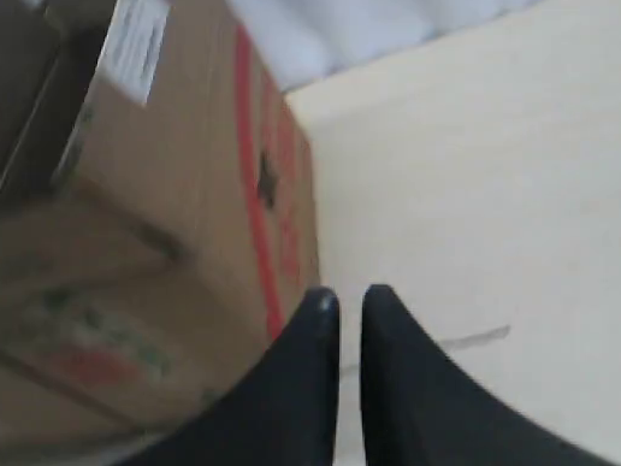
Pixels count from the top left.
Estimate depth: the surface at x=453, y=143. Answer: about 484 millimetres
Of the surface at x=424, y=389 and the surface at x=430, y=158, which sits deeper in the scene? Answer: the surface at x=430, y=158
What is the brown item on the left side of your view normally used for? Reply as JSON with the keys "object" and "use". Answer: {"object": "cardboard box", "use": "packing, storing or shipping goods"}
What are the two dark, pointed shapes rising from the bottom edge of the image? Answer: They are the fingers of your gripper.
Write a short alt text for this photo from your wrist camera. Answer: A blurry view of brown cardboard packaging on the left beside a pale, flat surface, with dark gripper fingers at the bottom.
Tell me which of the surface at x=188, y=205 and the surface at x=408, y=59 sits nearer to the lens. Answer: the surface at x=188, y=205
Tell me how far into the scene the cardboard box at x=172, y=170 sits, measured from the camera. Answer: about 279 millimetres
